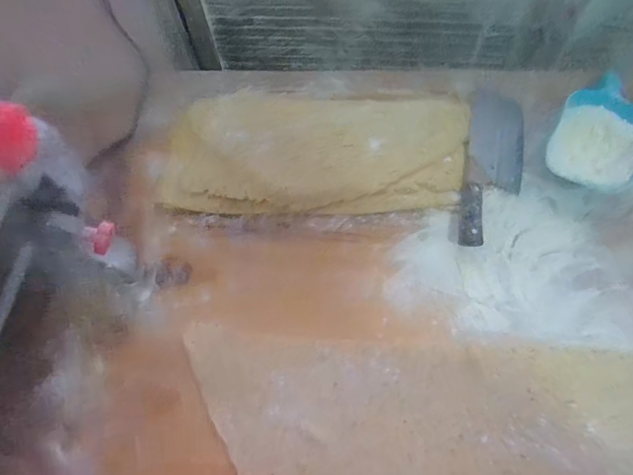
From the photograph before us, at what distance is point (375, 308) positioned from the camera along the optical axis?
1.670 ft

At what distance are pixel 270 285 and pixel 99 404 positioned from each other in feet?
0.823

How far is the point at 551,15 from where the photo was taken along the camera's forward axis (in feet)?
2.278

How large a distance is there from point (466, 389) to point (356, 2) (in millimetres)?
668

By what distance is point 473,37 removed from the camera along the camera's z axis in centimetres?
75.7

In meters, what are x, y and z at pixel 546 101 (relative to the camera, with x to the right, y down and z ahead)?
(0.359, -0.212, 0.630)

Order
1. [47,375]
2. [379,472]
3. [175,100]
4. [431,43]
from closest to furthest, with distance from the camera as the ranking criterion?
1. [379,472]
2. [47,375]
3. [175,100]
4. [431,43]

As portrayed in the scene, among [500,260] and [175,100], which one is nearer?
[500,260]

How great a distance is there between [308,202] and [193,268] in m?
0.185

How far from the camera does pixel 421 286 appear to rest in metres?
0.523

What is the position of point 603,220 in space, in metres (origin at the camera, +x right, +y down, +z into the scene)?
(0.395, -0.023, 0.555)

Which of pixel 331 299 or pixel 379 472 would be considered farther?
pixel 331 299

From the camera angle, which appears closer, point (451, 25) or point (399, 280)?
point (399, 280)

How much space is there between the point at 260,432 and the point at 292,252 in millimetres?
223

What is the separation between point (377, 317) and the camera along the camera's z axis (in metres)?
0.504

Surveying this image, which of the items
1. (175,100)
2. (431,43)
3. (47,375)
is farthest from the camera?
(431,43)

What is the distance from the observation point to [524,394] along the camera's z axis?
0.467 metres

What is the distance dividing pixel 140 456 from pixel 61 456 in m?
0.094

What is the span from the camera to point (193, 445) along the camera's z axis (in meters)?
0.464

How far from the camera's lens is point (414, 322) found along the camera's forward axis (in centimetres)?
50.4

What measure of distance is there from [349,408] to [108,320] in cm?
33.0

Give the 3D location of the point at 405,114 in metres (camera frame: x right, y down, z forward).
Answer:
(0.135, -0.187, 0.614)

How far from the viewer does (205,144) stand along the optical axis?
0.624m
